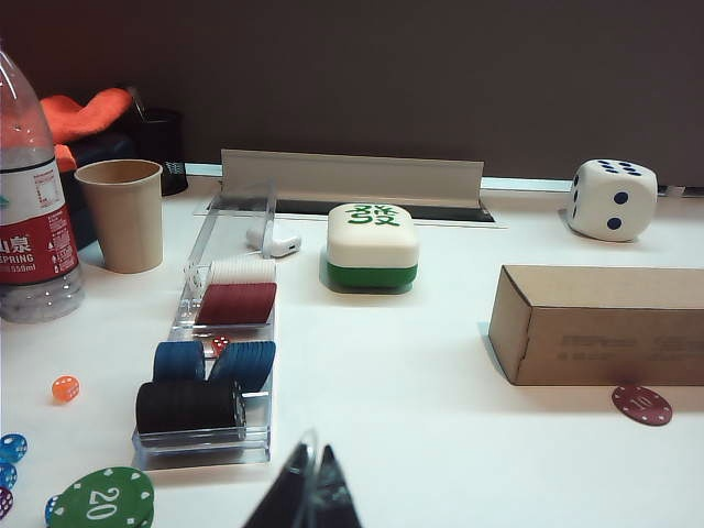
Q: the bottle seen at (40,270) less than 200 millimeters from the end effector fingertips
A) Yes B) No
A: B) No
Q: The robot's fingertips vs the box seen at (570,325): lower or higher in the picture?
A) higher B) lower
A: B) lower
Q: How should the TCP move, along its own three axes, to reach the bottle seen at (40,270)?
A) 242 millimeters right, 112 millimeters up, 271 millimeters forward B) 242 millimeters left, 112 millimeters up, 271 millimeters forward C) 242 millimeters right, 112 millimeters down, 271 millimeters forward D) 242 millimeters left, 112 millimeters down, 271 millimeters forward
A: D) 242 millimeters left, 112 millimeters down, 271 millimeters forward
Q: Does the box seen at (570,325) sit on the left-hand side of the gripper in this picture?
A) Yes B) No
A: B) No
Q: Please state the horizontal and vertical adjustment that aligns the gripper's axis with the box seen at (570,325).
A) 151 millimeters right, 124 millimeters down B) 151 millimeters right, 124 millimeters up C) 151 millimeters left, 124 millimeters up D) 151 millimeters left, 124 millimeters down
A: A) 151 millimeters right, 124 millimeters down
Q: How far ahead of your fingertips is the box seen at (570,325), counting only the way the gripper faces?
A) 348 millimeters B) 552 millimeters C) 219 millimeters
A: C) 219 millimeters
